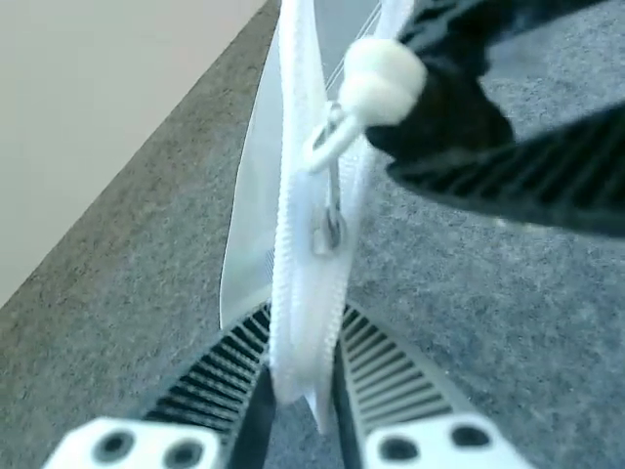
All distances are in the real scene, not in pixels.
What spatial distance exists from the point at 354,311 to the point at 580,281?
0.477ft

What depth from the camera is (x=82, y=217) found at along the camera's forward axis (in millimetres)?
417

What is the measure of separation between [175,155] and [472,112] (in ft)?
1.16

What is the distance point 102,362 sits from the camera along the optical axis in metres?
0.31

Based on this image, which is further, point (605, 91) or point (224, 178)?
point (224, 178)

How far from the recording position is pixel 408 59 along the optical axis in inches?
3.33

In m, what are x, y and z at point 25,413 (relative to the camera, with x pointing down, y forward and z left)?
(0.128, 0.323, 0.212)

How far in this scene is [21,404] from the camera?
1.082ft

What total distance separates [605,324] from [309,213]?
163mm

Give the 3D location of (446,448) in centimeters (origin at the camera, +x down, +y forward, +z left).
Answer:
(3.4, 7.1, -2.1)

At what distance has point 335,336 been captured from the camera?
108 millimetres

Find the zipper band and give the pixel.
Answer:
(305, 245)

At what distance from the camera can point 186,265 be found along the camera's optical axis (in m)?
0.33

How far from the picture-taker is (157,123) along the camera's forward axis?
18.09 inches

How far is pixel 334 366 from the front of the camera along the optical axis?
0.353 ft

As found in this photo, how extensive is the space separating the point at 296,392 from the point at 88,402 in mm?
257

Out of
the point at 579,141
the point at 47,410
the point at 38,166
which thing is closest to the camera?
the point at 579,141

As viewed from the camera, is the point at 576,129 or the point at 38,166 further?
the point at 38,166
